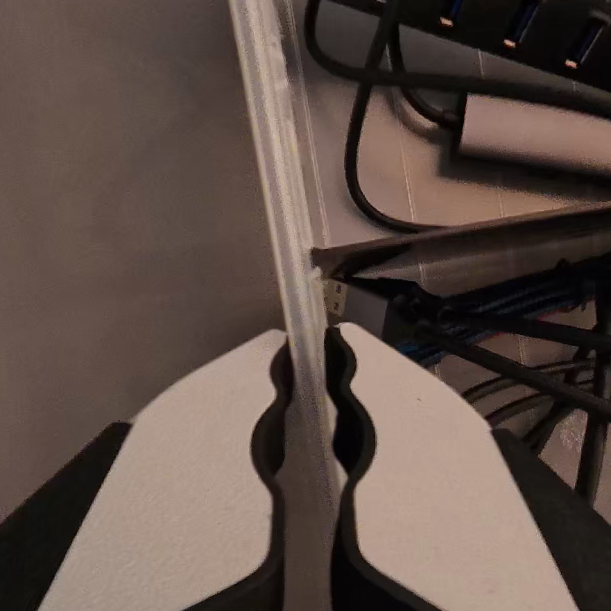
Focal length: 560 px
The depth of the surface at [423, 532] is 0.073 m.
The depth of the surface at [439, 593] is 0.064 m.
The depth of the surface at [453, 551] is 0.070 m.
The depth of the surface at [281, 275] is 0.126 m.
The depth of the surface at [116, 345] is 0.216 m.
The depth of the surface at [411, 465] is 0.085 m.
